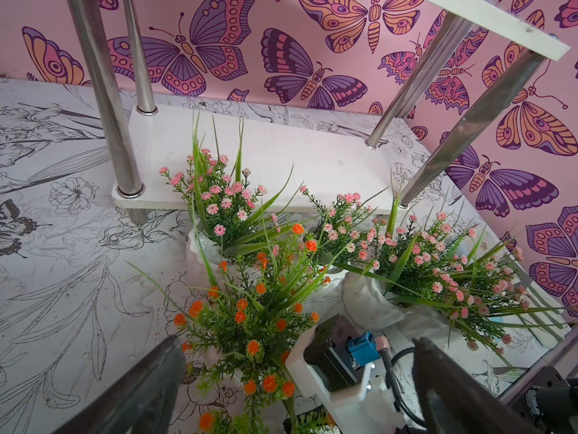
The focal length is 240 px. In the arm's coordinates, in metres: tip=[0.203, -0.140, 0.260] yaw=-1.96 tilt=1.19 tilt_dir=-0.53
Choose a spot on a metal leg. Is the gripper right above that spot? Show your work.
Metal leg: at (117, 125)
Going straight down, the gripper lands at: (245, 388)
Error right in the picture ~ -0.159 m
Error up in the picture ~ 0.191 m
Picture right, in the arm's axes = (cos(yaw), sin(yaw)) = (cos(-1.96), sin(-1.96)) = (-0.379, -0.925)
Picture up, in the arm's axes = (-sin(yaw), cos(yaw)) = (0.925, -0.379)
Move = error right * picture right + error up * picture up = -0.159 * (-0.379, -0.925) + 0.191 * (0.925, -0.379) = (0.237, 0.075) m
Goal = tip + move = (0.203, -0.140) + (0.237, 0.075) = (0.440, -0.065) m
Length of the move = sqrt(0.237**2 + 0.075**2) = 0.249 m
Lined up (within 0.02 m)? 0.249 >= 0.02, so no
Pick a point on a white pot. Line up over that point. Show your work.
White pot: at (370, 309)
Going straight down, the gripper lands at: (245, 388)
Error right in the picture ~ 0.178 m
Error up in the picture ~ 0.101 m
Picture right, in the arm's axes = (cos(yaw), sin(yaw)) = (cos(-1.96), sin(-1.96)) = (-0.379, -0.925)
Picture up, in the arm's axes = (-sin(yaw), cos(yaw)) = (0.925, -0.379)
Move = error right * picture right + error up * picture up = 0.178 * (-0.379, -0.925) + 0.101 * (0.925, -0.379) = (0.026, -0.203) m
Goal = tip + move = (0.203, -0.140) + (0.026, -0.203) = (0.229, -0.343) m
Length of the move = sqrt(0.026**2 + (-0.203)**2) = 0.205 m
Already lined up (within 0.02 m)? 0.205 >= 0.02, so no
